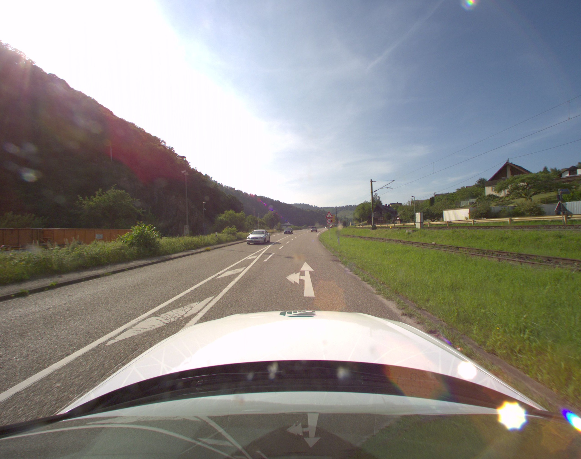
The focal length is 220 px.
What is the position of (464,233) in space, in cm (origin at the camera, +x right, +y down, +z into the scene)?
(1133, 33, 1453)

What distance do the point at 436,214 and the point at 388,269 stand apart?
5050cm

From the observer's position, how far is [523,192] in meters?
41.0

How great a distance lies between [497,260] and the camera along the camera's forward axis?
6719 millimetres

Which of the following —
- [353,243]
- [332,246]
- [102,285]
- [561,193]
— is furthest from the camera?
[561,193]

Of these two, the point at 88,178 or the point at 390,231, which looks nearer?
the point at 390,231

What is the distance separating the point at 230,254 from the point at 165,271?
483 centimetres

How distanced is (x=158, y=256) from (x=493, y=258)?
1410 cm

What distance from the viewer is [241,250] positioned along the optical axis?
46.0 feet

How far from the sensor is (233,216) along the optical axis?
58.8m

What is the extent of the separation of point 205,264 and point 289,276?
13.7 ft

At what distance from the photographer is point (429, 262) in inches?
284

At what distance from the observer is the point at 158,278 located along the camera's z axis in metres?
6.32

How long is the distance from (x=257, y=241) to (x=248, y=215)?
5608 centimetres

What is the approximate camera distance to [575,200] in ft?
122

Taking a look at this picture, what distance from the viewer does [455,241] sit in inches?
531

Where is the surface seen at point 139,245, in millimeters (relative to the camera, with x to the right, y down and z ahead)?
(-8071, 890, 11294)

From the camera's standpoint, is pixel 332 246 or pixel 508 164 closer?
pixel 332 246

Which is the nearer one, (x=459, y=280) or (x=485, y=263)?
(x=459, y=280)

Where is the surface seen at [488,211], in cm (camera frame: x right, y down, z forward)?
(2829, -236, 3170)

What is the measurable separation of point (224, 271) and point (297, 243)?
42.3 ft

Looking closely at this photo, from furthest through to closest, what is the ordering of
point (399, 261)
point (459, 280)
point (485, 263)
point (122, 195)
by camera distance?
point (122, 195), point (399, 261), point (485, 263), point (459, 280)

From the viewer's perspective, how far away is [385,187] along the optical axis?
33.5m
